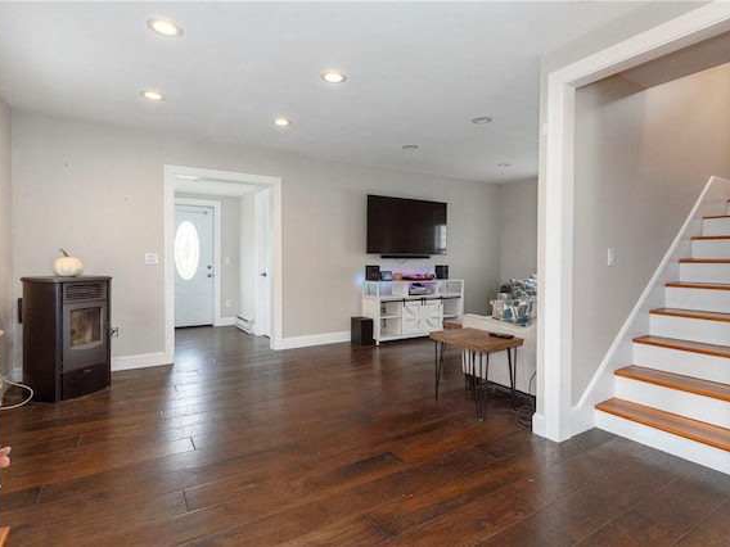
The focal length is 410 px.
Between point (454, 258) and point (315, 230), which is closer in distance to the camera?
point (315, 230)

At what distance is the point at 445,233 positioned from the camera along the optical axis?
21.5ft

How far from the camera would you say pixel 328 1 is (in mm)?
2141

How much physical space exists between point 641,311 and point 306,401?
2667 mm

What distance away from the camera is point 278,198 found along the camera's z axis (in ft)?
16.8

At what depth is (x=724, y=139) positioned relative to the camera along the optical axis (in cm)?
404

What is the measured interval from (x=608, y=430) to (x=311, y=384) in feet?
7.64

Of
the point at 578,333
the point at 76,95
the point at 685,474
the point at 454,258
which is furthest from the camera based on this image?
the point at 454,258

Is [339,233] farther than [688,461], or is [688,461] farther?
[339,233]

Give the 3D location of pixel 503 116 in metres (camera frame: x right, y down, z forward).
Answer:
(1.30, -1.48, 3.91)

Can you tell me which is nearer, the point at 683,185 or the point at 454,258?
the point at 683,185

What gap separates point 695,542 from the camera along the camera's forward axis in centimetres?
170

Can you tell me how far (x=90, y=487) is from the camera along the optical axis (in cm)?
206

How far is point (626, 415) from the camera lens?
2.67 meters

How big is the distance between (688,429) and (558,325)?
0.91 m

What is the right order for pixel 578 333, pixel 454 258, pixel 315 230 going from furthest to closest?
pixel 454 258, pixel 315 230, pixel 578 333

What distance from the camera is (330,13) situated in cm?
224

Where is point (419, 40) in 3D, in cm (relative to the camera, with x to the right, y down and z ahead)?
(33, -143, 254)

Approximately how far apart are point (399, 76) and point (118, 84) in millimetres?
2121

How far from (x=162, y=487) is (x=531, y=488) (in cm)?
185

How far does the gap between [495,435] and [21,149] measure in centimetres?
462

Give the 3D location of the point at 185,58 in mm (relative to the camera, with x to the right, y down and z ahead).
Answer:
(-1188, -1425, 2733)

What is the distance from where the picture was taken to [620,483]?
7.03ft
